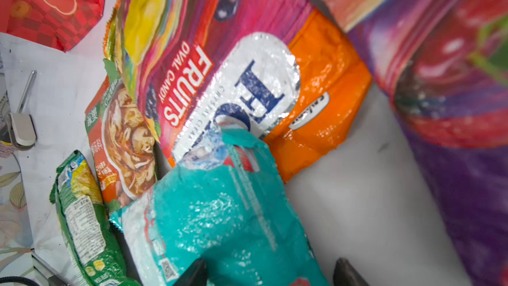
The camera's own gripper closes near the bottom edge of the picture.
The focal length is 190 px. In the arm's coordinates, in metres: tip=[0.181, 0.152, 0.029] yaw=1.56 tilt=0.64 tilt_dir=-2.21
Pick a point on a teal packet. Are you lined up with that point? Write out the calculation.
Teal packet: pixel (217, 213)
Going straight down, the gripper lands at: (266, 269)
Gap right in the picture ~ -0.012 m
Gap up in the picture ~ 0.031 m
Picture right, in the arm's axes = (cos(yaw), sin(yaw)) = (cos(1.56), sin(1.56)) = (0.011, 1.000)
Picture up, in the arm's axes = (-sin(yaw), cos(yaw)) = (-1.000, 0.011)
Move = gap right * picture right + gap up * picture up = -0.012 * (0.011, 1.000) + 0.031 * (-1.000, 0.011) = (-0.031, -0.012) m
New position = tip + move = (0.181, 0.152) + (-0.031, -0.012) = (0.150, 0.140) m
Length of the move = sqrt((-0.031)**2 + (-0.012)**2) = 0.033 m
Lined up (within 0.02 m)? 0.033 >= 0.02, so no
